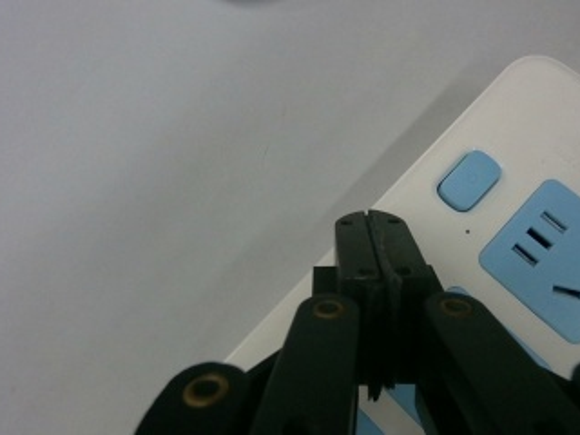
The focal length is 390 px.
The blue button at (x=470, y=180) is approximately 1.2 centimeters in width.
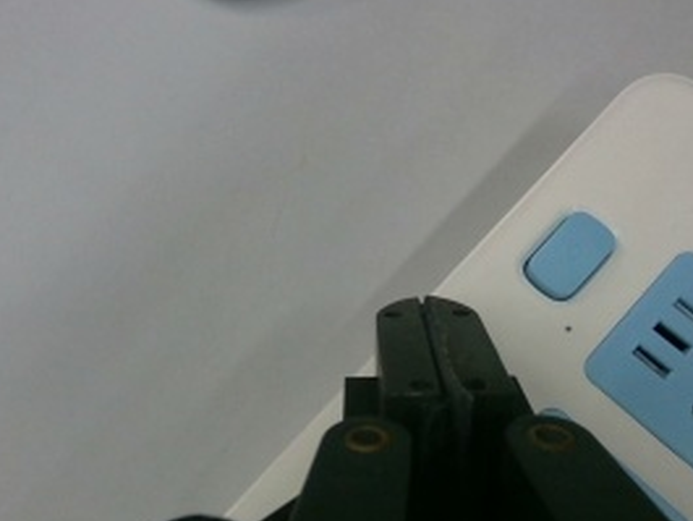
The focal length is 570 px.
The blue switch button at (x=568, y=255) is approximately 1.2 centimeters in width.
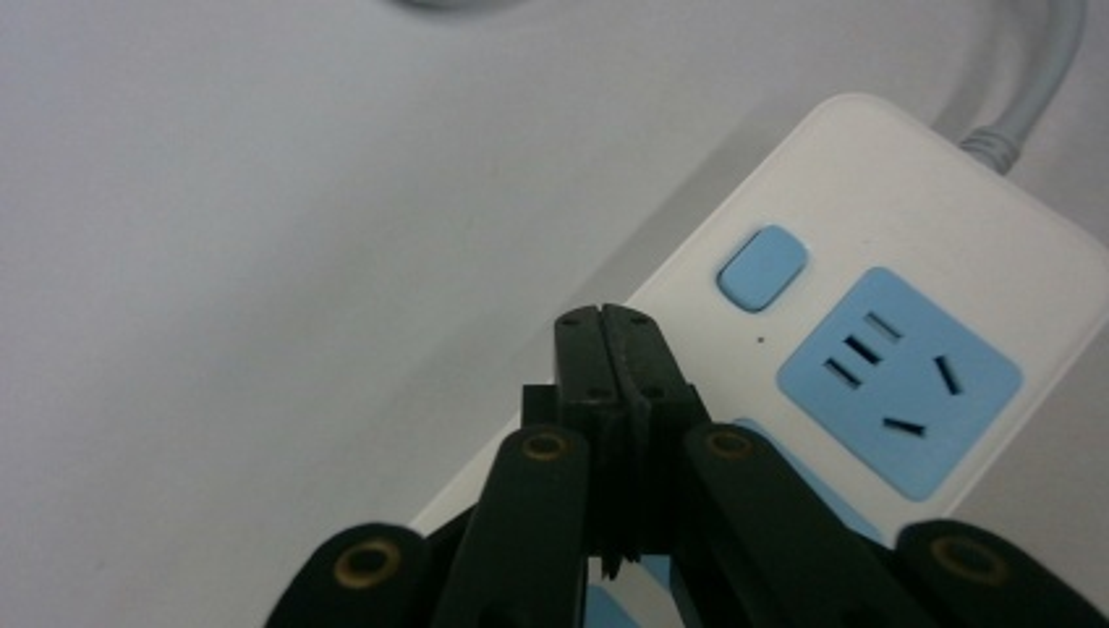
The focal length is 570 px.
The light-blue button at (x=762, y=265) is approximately 1.2 centimeters in width.
